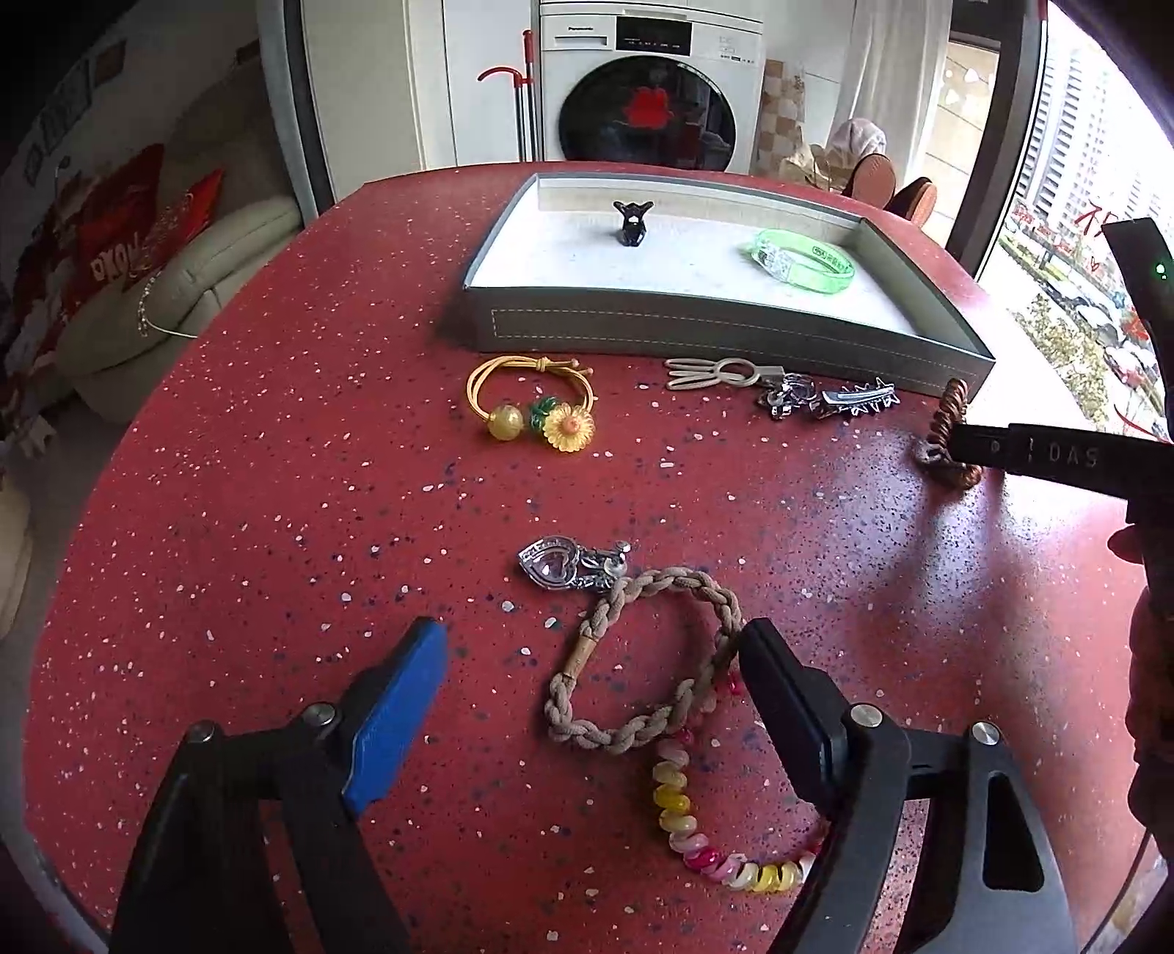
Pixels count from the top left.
- With a horizontal ruler's zero at the left edge of the photo, which has the larger reading, the silver heart clip near (566, 566) or the spiky silver clip near (830, 397)?
Options: the silver heart clip | the spiky silver clip
- the spiky silver clip
- If a caption for this image read 'the silver heart clip near (566, 566) is on the left, the spiky silver clip near (830, 397) is on the right', would the caption contain an error?
Options: no | yes
- no
- If the photo is trimmed a little at a time from the bottom, which of the pale rabbit clip near (716, 371) or the silver heart clip near (566, 566) gets cut off first?
Options: the pale rabbit clip | the silver heart clip
- the silver heart clip
